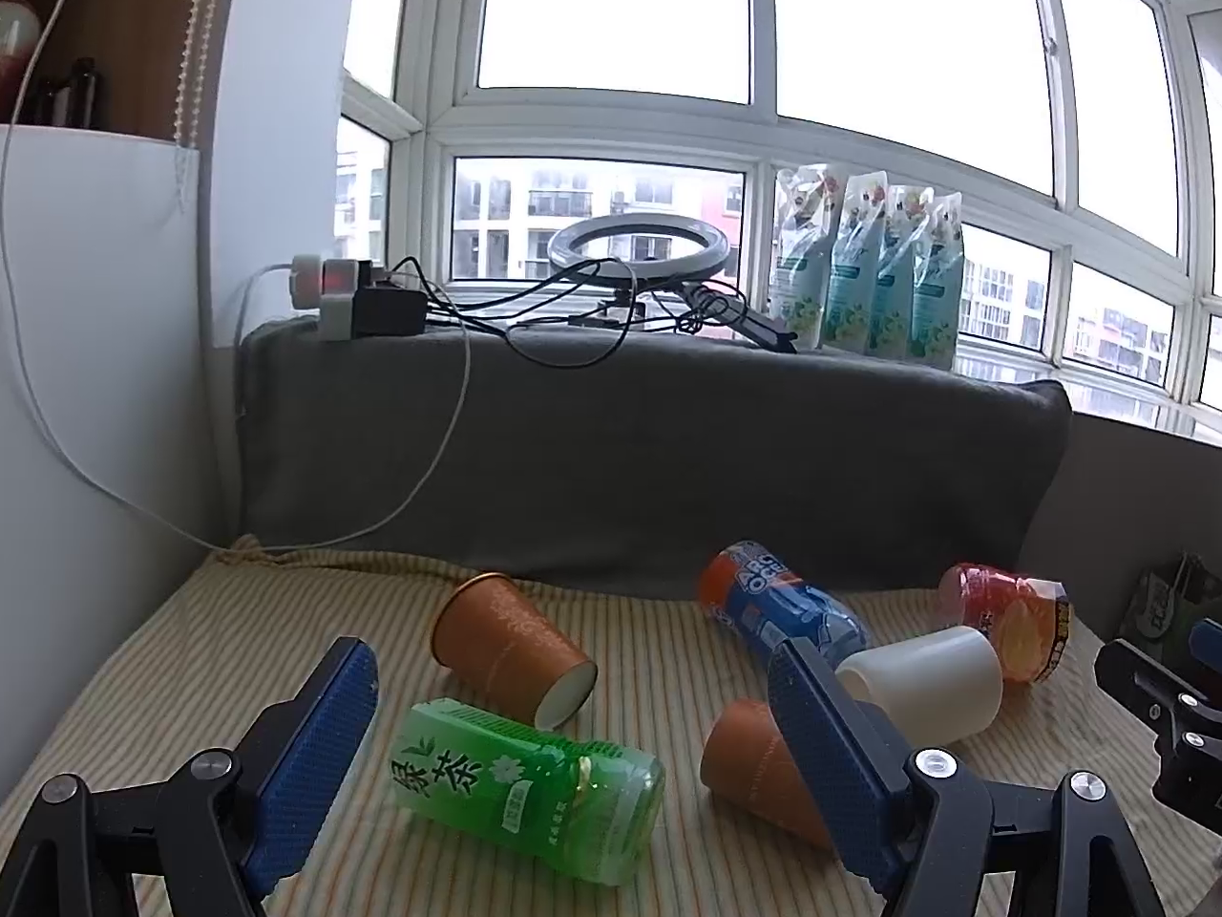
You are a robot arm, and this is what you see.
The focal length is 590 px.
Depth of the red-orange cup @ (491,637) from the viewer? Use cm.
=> About 32 centimeters.
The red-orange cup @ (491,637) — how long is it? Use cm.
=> 10 centimeters, roughly.
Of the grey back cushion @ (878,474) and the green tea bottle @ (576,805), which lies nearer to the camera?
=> The green tea bottle sits closer.
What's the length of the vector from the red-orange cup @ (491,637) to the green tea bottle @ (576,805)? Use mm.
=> Around 125 millimeters.
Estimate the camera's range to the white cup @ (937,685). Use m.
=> The white cup @ (937,685) sits about 0.26 meters away.
